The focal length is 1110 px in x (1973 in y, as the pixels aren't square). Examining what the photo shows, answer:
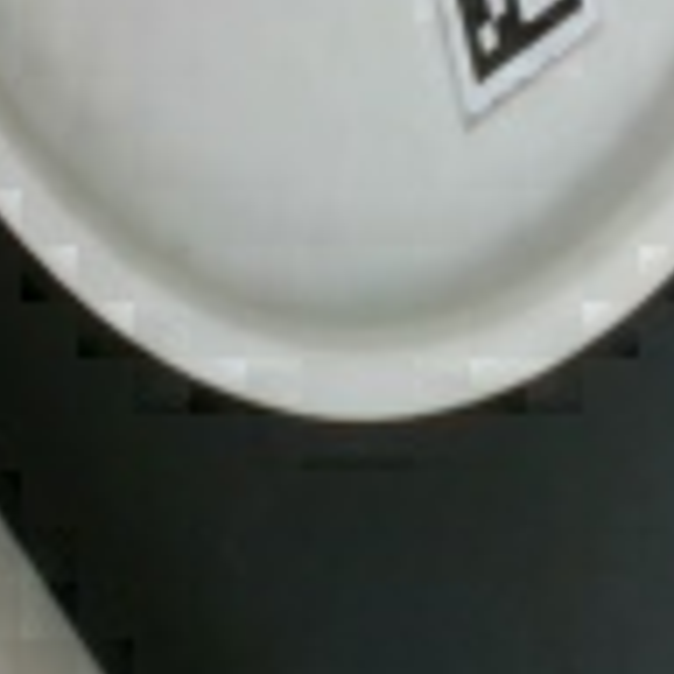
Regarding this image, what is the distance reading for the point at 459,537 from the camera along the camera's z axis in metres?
0.21

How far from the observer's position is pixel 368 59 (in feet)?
0.64

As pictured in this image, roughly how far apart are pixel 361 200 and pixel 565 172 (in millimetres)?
37

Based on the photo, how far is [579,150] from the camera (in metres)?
0.20

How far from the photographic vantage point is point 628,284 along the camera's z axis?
19.2 cm

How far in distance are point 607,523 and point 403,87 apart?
0.06 m

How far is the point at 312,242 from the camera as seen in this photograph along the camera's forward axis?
0.20 m

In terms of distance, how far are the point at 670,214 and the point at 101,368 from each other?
0.343 ft

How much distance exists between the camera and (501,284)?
0.650 feet

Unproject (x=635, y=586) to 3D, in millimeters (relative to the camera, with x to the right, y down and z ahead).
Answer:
(57, 27, 211)

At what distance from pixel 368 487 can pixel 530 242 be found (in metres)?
0.04

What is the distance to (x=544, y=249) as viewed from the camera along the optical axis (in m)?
0.20

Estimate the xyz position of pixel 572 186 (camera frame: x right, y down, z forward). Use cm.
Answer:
(4.2, -1.5, 19.9)

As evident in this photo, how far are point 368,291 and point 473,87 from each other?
2.8 cm

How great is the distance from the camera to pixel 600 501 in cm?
20.9

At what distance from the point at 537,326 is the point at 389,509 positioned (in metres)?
0.04

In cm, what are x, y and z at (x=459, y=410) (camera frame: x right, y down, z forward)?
(2.3, 0.8, 20.7)

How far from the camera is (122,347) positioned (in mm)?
204
